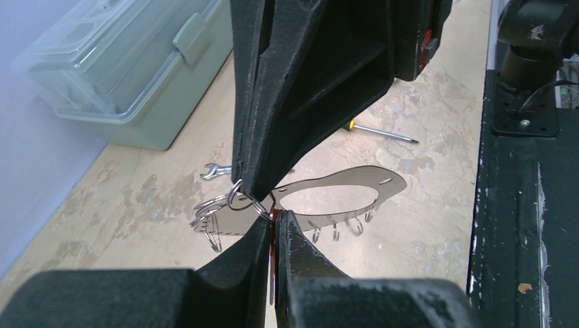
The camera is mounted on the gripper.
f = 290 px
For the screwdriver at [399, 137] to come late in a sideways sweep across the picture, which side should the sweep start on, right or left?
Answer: Left.
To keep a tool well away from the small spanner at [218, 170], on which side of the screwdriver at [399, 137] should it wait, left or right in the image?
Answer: Right.
